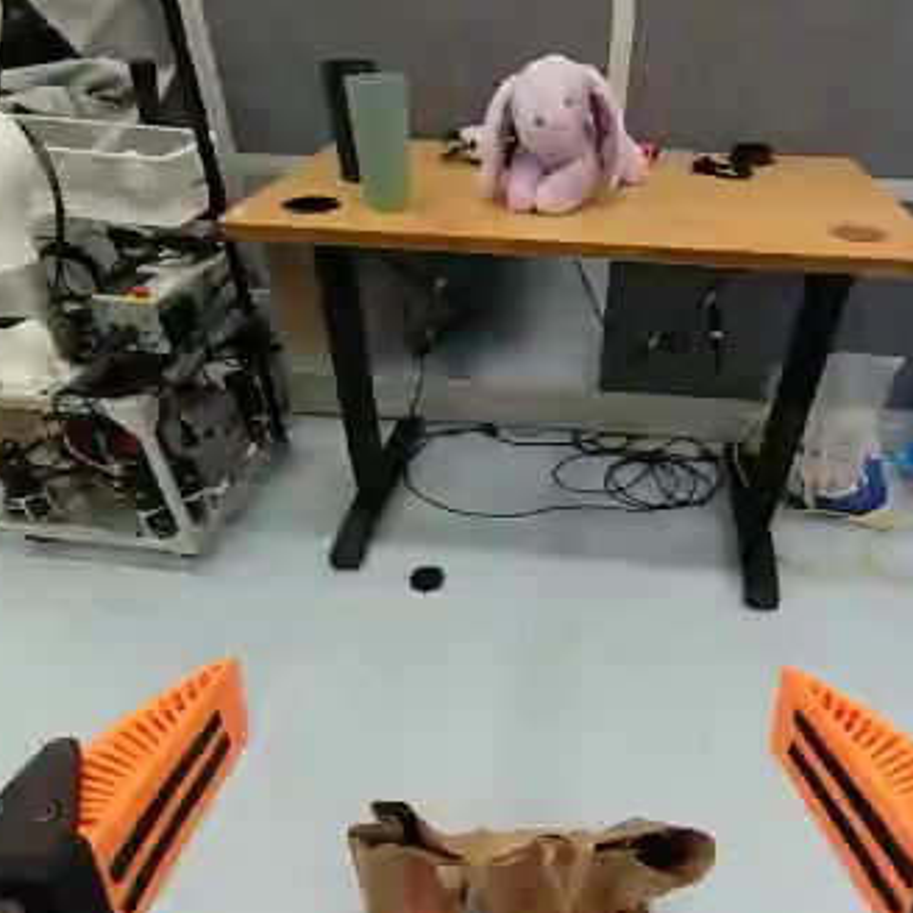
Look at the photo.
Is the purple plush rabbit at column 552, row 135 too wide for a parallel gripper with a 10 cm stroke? yep
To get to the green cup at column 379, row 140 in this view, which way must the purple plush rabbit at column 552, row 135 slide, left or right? left
